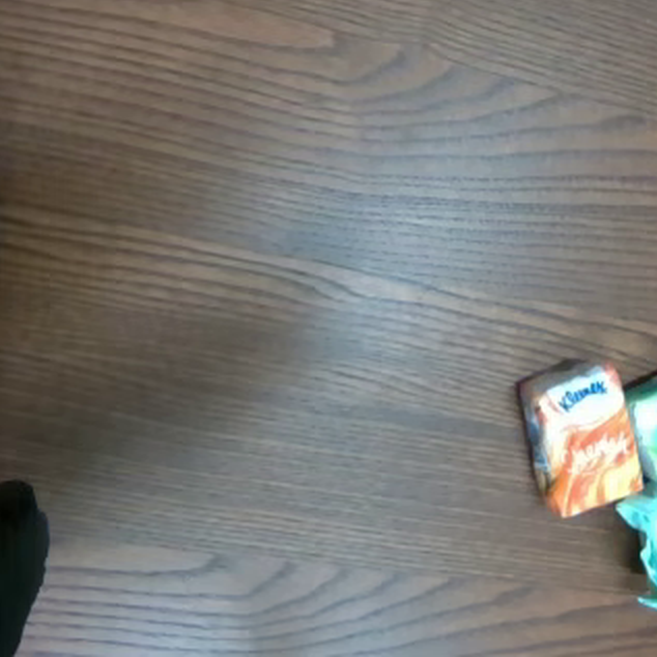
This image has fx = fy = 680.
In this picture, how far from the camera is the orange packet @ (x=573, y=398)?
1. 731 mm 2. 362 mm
2. 362 mm
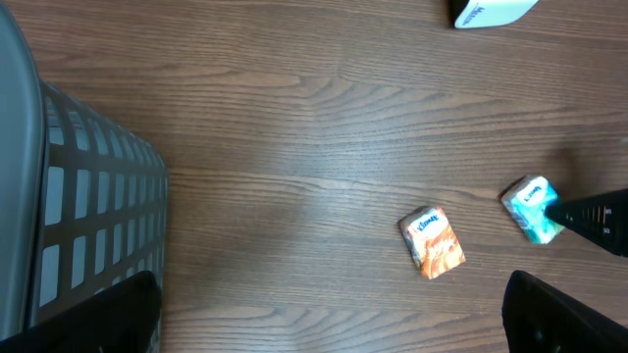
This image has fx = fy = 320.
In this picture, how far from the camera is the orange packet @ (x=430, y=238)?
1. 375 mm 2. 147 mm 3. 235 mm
1. 375 mm
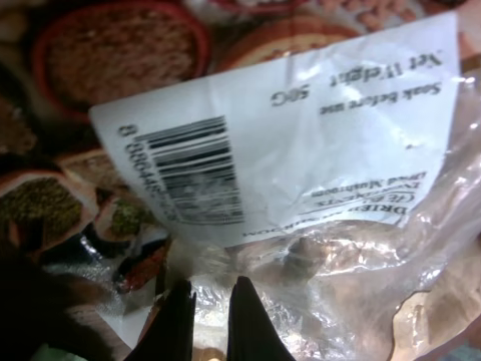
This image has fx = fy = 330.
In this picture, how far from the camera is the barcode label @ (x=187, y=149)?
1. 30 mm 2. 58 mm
2. 58 mm
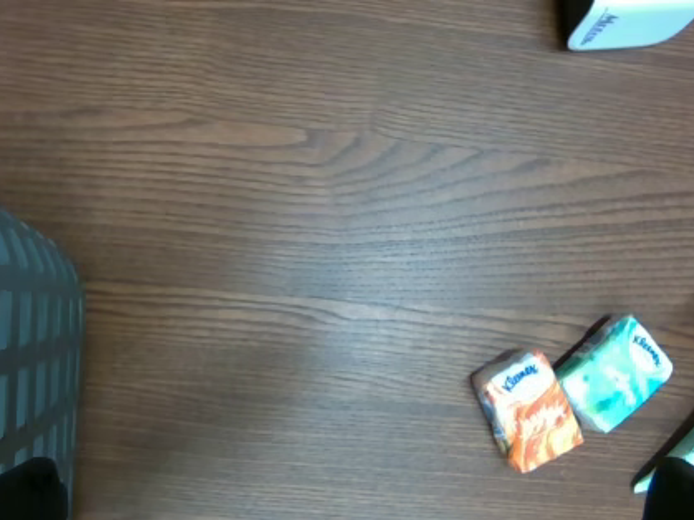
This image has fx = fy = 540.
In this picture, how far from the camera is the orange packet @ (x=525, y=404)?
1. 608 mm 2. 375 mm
2. 375 mm
